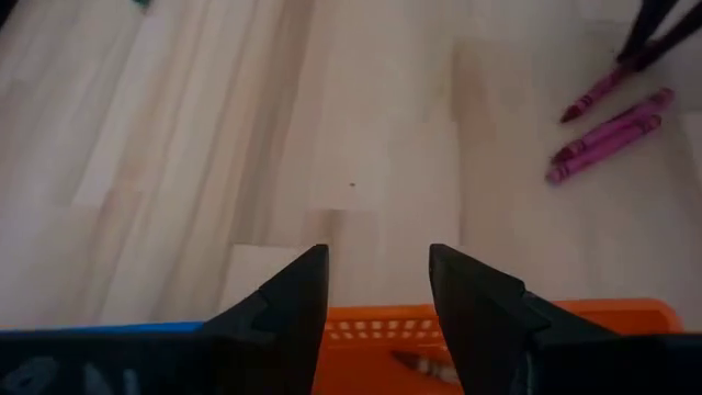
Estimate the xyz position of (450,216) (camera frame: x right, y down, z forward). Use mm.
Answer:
(58, 10, 211)

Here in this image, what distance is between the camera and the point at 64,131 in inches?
10.26

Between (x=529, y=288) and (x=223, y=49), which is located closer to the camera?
(x=529, y=288)

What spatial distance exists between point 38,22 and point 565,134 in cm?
43.4

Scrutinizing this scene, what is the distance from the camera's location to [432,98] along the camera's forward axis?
0.244 m

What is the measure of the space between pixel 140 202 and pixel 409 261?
0.178 meters

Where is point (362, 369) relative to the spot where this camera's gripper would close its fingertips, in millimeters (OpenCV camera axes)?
(-5, 67, 71)

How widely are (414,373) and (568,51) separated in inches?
9.41

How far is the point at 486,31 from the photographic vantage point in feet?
0.859

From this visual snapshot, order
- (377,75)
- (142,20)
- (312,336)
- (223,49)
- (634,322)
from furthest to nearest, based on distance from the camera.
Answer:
(142,20) > (223,49) > (377,75) > (634,322) > (312,336)

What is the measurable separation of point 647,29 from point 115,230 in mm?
369

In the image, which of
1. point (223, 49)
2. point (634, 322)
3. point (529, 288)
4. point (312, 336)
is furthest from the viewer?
point (223, 49)

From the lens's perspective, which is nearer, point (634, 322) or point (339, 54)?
point (634, 322)

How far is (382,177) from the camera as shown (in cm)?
22.5

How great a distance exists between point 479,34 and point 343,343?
0.234 m

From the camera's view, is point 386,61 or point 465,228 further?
point 386,61

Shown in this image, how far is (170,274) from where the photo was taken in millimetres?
212

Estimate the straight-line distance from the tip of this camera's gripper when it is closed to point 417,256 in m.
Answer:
0.099

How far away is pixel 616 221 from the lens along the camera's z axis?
201 mm

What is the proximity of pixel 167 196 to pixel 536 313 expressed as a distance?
230 mm

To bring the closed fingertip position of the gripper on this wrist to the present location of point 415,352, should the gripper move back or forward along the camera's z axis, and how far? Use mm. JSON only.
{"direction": "forward", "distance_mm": 71}

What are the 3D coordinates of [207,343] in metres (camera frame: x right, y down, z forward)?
(-0.014, 0.014, 0.034)

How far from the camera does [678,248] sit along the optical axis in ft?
0.633

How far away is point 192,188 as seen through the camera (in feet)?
0.764

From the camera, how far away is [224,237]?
0.218 m

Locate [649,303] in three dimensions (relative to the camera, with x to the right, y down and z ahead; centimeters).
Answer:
(11.2, 3.9, 13.3)

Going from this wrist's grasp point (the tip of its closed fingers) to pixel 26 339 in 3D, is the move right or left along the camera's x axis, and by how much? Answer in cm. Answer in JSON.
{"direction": "left", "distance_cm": 4.1}
